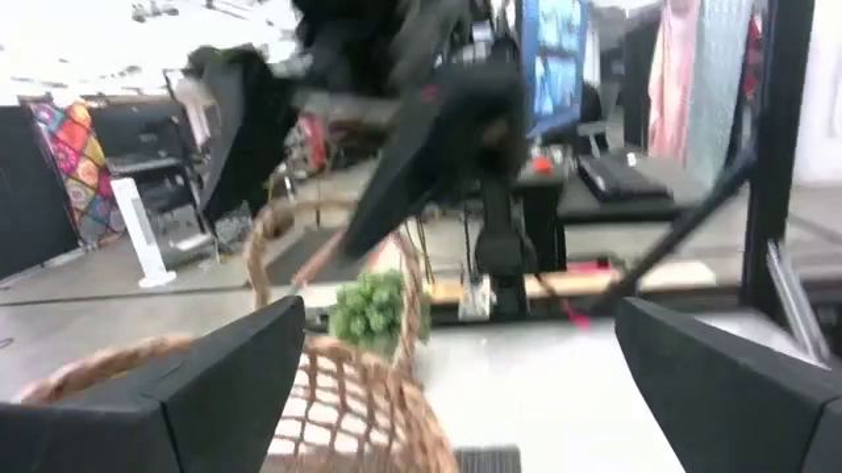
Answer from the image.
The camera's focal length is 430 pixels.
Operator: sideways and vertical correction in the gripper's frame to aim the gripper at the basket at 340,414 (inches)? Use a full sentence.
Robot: The sideways and vertical offset from the gripper's axis to the basket at 340,414 is 3.3 in to the left and 8.2 in down.
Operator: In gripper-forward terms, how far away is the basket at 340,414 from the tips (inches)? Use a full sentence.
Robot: For the fingertips to be even with the basket at 340,414, the arm must advance 7.7 in.
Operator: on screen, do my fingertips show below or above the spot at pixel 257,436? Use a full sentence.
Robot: In the image, the fingertips are above the spot at pixel 257,436.
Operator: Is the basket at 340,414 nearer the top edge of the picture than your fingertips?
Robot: No.
